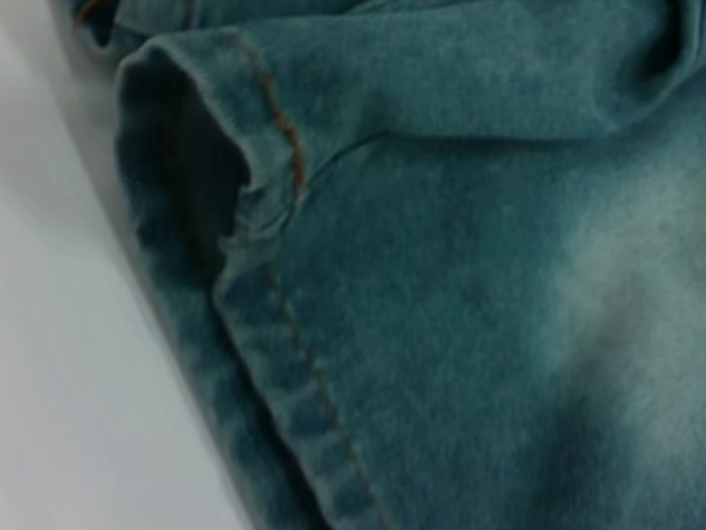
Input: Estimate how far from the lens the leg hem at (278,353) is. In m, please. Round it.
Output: 0.20 m
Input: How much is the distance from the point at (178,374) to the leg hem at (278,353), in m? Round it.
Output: 0.02 m
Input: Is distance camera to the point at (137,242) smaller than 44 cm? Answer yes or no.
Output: yes
